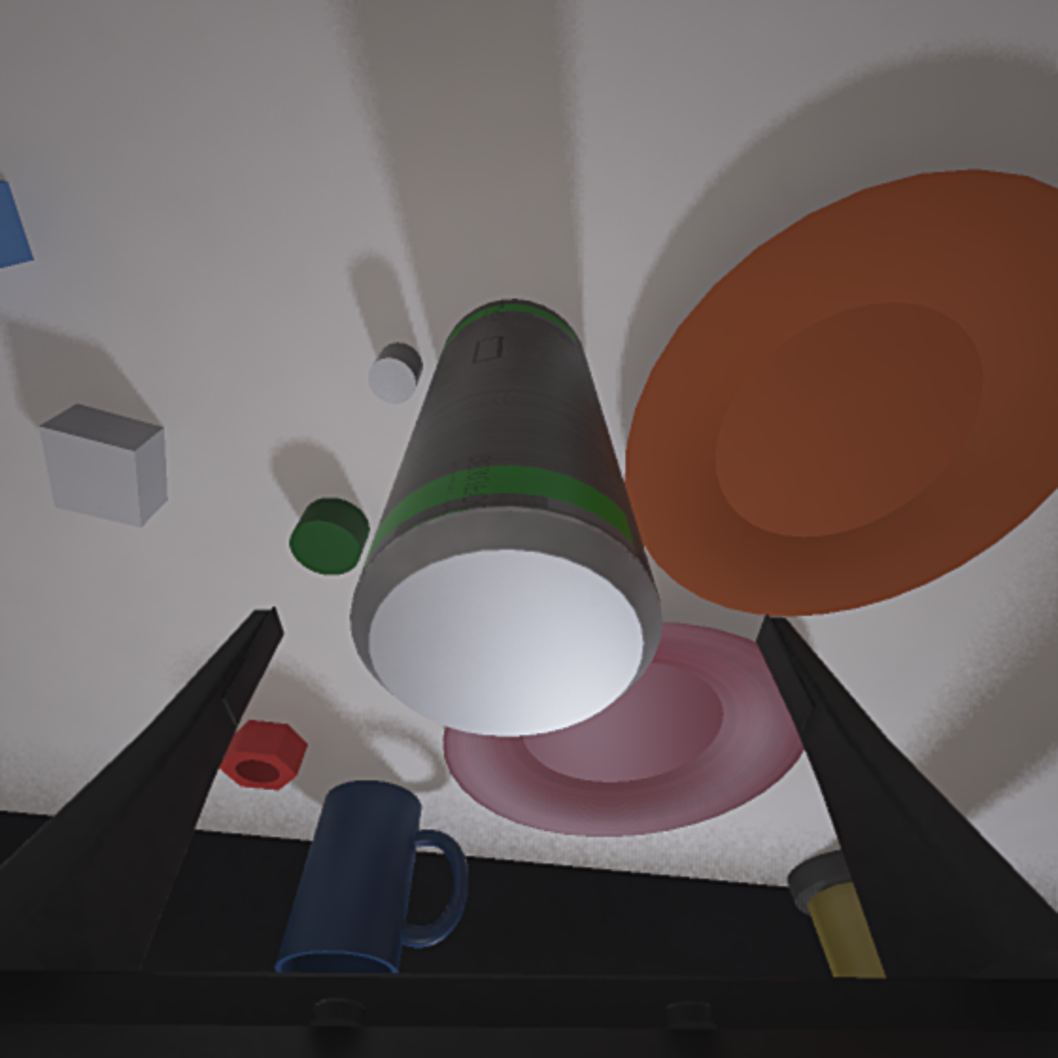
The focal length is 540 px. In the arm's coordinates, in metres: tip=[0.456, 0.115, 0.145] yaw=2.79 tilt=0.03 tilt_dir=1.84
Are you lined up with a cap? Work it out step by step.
Cap: pixel (395, 373)
Spot straight below the gripper: (520, 413)
Gap right in the image ≈ -0.042 m
Gap up in the image ≈ 0.020 m
Image right, in the arm's axes = (cos(yaw), sin(yaw)) = (cos(2.79), sin(2.79)) = (-0.939, 0.344)
Image up, in the arm's axes = (-sin(yaw), cos(yaw)) = (-0.344, -0.939)
Move = gap right × image right + gap up × image up = -0.042 × (-0.939, 0.344) + 0.020 × (-0.344, -0.939) = (0.033, -0.033) m
New position = tip + move = (0.456, 0.115) + (0.033, -0.033) = (0.489, 0.082) m
Length of the move = √(0.033² + (-0.033)²) = 0.047 m
Lined up (within 0.02 m)? 0.047 ≥ 0.02, so no
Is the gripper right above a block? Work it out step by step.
Block: pixel (104, 465)
Spot straight below the gripper: (520, 413)
Gap right in the image ≈ -0.151 m
Gap up in the image ≈ -0.016 m
Image right, in the arm's axes = (cos(yaw), sin(yaw)) = (cos(2.79), sin(2.79)) = (-0.939, 0.344)
Image up, in the arm's axes = (-sin(yaw), cos(yaw)) = (-0.344, -0.939)
Move = gap right × image right + gap up × image up = -0.151 × (-0.939, 0.344) + (-0.016) × (-0.344, -0.939) = (0.147, -0.037) m
New position = tip + move = (0.456, 0.115) + (0.147, -0.037) = (0.603, 0.078) m
Length of the move = √(0.147² + (-0.037)²) = 0.152 m
Lined up (within 0.02 m)? 0.152 ≥ 0.02, so no
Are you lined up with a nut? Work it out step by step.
Nut: pixel (263, 747)
Spot straight below the gripper: (520, 413)
Gap right in the image ≈ -0.143 m
Gap up in the image ≈ -0.199 m
Image right, in the arm's axes = (cos(yaw), sin(yaw)) = (cos(2.79), sin(2.79)) = (-0.939, 0.344)
Image up, in the arm's axes = (-sin(yaw), cos(yaw)) = (-0.344, -0.939)
Move = gap right × image right + gap up × image up = -0.143 × (-0.939, 0.344) + (-0.199) × (-0.344, -0.939) = (0.203, 0.138) m
New position = tip + move = (0.456, 0.115) + (0.203, 0.138) = (0.659, 0.253) m
Length of the move = √(0.203² + 0.138²) = 0.245 m
Lined up (within 0.02 m)? 0.245 ≥ 0.02, so no
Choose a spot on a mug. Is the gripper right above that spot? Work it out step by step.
Mug: pixel (365, 883)
Spot straight below the gripper: (520, 413)
Gap right in the image ≈ -0.085 m
Gap up in the image ≈ -0.267 m
Image right, in the arm's axes = (cos(yaw), sin(yaw)) = (cos(2.79), sin(2.79)) = (-0.939, 0.344)
Image up, in the arm's axes = (-sin(yaw), cos(yaw)) = (-0.344, -0.939)
Move = gap right × image right + gap up × image up = -0.085 × (-0.939, 0.344) + (-0.267) × (-0.344, -0.939) = (0.172, 0.221) m
New position = tip + move = (0.456, 0.115) + (0.172, 0.221) = (0.628, 0.336) m
Length of the move = √(0.172² + 0.221²) = 0.280 m
Lined up (within 0.02 m)? 0.280 ≥ 0.02, so no
